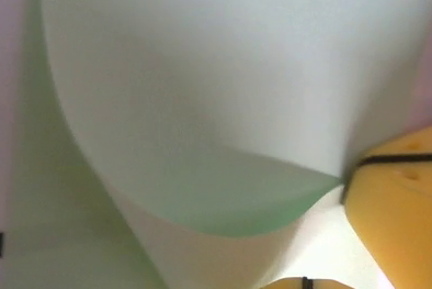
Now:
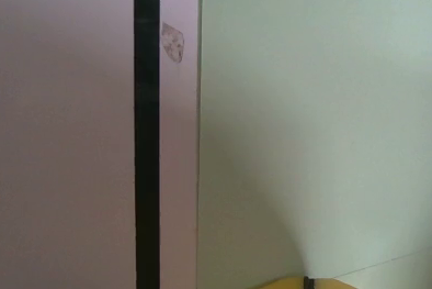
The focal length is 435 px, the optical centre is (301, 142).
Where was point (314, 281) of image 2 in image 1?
on the gripper
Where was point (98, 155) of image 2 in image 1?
out of view
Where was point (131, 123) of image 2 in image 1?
out of view
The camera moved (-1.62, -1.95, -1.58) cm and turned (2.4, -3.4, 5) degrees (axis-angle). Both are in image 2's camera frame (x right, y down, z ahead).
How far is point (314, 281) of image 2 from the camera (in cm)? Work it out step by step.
Match in image 1: it moves with the camera, so can't triangulate
Depth by eye ≈ 8.8 cm
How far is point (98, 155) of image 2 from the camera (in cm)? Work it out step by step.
Match in image 1: out of view, so can't triangulate
Depth by eye ≈ 6.2 cm
